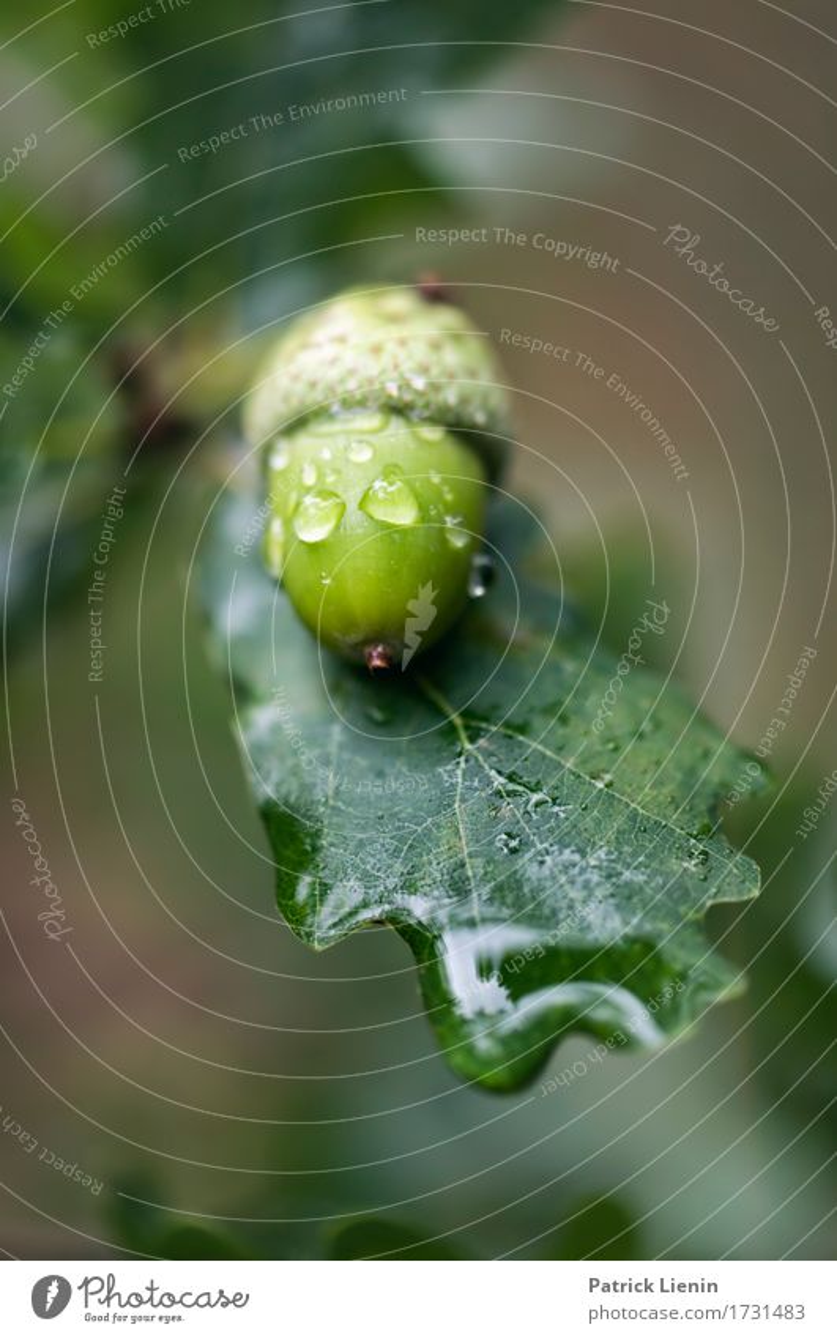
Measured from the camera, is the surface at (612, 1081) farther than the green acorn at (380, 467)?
yes
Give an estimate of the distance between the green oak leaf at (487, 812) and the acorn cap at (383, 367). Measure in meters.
My estimate is 0.027 m.
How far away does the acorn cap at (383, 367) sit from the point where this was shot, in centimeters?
I'd estimate 10.7 cm.
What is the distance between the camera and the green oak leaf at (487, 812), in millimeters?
It's about 106 mm away.
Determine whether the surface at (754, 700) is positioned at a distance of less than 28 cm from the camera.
yes
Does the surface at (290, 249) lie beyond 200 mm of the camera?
no
